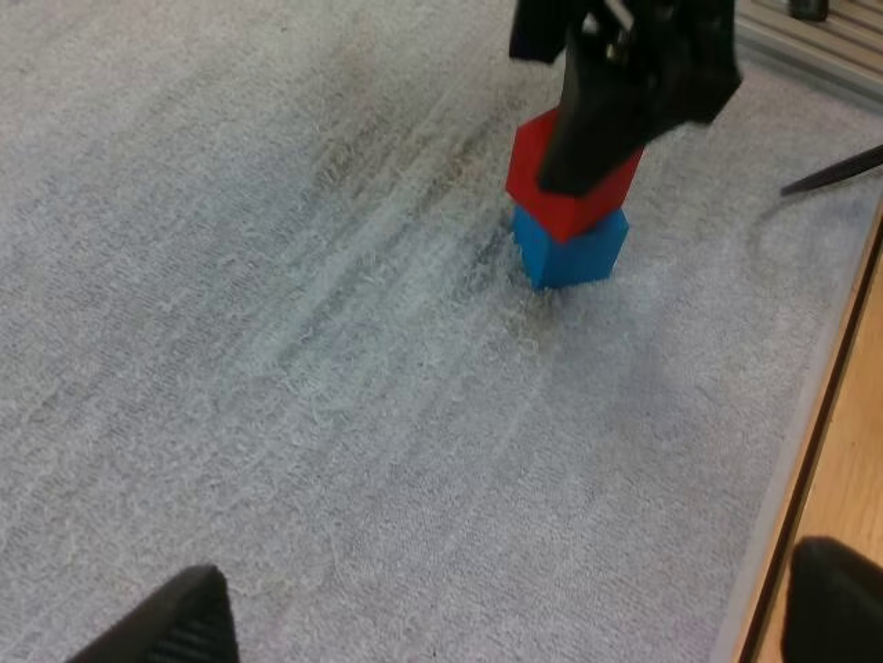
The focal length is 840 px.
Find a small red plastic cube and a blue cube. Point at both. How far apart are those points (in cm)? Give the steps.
Small red plastic cube: at (566, 217), depth ≈ 35.4 cm
Blue cube: at (584, 258), depth ≈ 38.6 cm
Difference in the image plane ≈ 1.9 cm
Depth difference = 38.6 − 35.4 = 3.2 cm
Total distance = √(difference in the image plane² + depth difference²) = √(1.9² + 3.2²) = 3.7 cm
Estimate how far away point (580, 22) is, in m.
0.285
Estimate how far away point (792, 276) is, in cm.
41.4
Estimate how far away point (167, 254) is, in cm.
39.3
